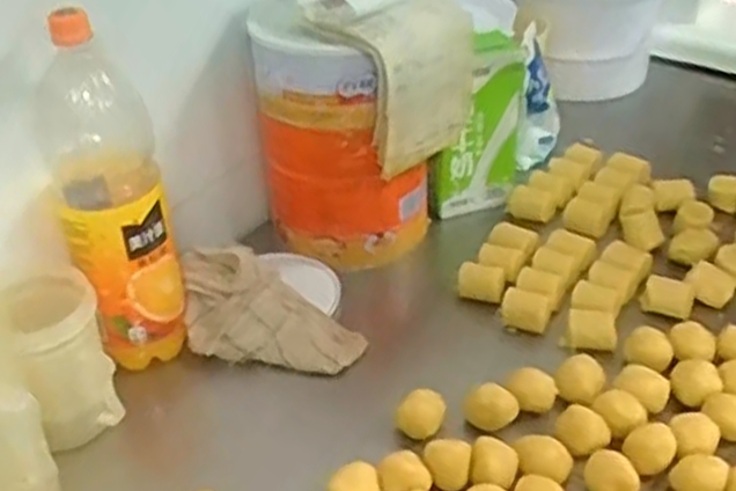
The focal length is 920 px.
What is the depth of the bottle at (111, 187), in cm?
80.7
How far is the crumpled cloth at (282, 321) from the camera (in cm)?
87.8
